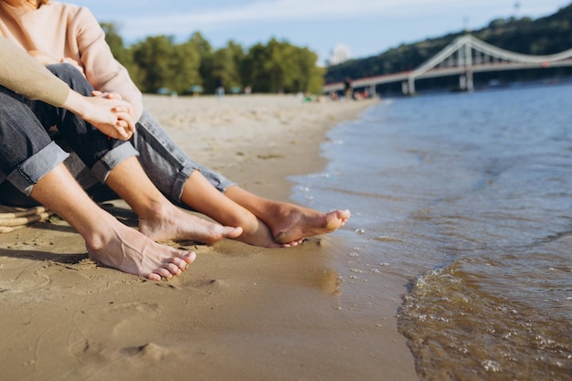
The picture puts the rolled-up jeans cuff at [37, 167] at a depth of 1.9 meters.
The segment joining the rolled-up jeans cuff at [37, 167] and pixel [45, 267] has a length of 0.2 meters.
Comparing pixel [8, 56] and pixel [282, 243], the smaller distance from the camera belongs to pixel [8, 56].
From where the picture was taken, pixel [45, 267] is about 1.9 meters away.
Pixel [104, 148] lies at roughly 2.0 meters from the camera.
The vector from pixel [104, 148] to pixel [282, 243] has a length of 0.5 meters.
